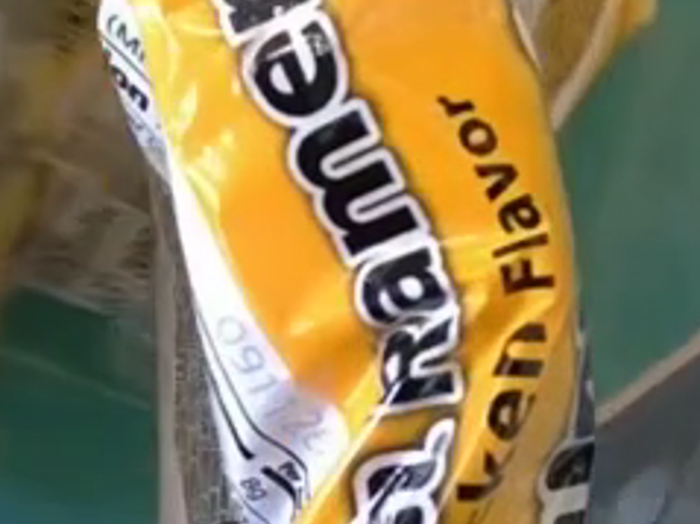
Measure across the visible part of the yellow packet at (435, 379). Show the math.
True size ≈ 3.0 cm
Edges: (217, 416), (575, 357)
Apparent size = √((575 − 217)² + (416 − 357)²) = 363 px
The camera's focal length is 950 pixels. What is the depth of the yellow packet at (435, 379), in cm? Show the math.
Depth = focal length × true size ÷ apparent size = 950 × 3.0 ÷ 363 = 7.9 cm
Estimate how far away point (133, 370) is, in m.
0.248
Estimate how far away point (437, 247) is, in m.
0.076
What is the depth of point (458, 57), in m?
0.078
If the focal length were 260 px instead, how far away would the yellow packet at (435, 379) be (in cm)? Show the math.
Depth = focal length × true size ÷ apparent size = 260 × 3.0 ÷ 363 = 2.1 cm
